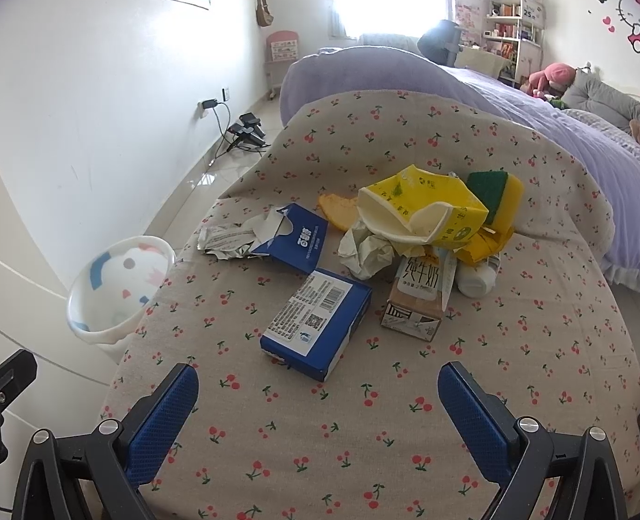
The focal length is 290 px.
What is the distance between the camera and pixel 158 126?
845mm

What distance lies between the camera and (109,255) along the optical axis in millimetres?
366

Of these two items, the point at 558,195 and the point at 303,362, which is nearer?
the point at 303,362

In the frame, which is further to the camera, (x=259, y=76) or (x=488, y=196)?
(x=259, y=76)

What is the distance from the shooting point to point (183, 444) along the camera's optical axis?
167 millimetres

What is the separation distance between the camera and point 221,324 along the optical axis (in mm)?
250

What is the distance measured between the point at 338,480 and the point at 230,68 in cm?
202.2

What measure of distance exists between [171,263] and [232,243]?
105 millimetres

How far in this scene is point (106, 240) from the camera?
2.054 ft

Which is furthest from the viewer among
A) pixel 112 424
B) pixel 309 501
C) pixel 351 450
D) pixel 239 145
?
pixel 239 145

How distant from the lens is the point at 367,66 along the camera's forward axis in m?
0.311

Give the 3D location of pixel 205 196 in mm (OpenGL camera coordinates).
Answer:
(-470, 266, -1096)

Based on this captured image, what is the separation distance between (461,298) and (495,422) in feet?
0.726

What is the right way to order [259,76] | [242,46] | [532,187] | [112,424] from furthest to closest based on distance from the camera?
[259,76]
[242,46]
[532,187]
[112,424]

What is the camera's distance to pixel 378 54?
312mm

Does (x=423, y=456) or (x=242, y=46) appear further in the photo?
(x=242, y=46)

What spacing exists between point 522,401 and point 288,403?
0.647ft

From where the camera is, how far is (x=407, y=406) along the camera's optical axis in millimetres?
188

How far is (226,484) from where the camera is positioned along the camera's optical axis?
0.480 ft

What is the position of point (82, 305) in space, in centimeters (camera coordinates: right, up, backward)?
(-35.4, -5.9, -31.5)

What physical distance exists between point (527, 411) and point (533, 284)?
16.1 cm

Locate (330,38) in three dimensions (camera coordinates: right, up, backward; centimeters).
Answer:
(10.4, 231.8, -233.7)

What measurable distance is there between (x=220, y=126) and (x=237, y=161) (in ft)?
1.026
